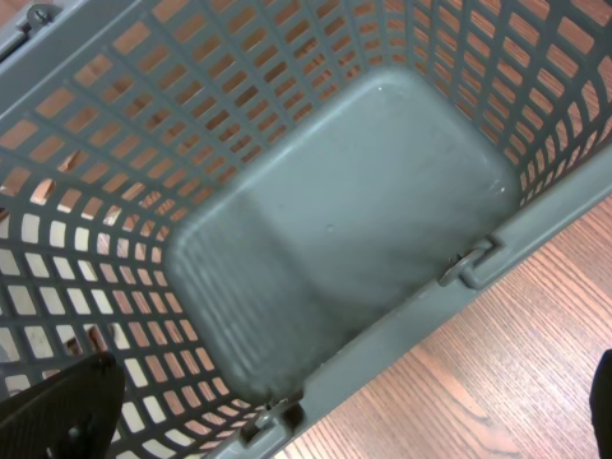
<question>Roughly how far is the basket @ (597, 167) from the spot at (291, 185) in the actual scene, in millimeters? Reply in plain English.</question>
<answer>Just about 355mm.</answer>
<question>Tell me: the basket @ (597, 167) or the spot at (510, 77), which is nearer the camera? Reply in plain English.</question>
<answer>That would be the basket @ (597, 167).</answer>
<question>If you measured straight from the spot at (283, 208) to the spot at (292, 269) with a ruler, what would you get, in millimeters? Reply in plain English.</question>
<answer>Roughly 71mm.</answer>
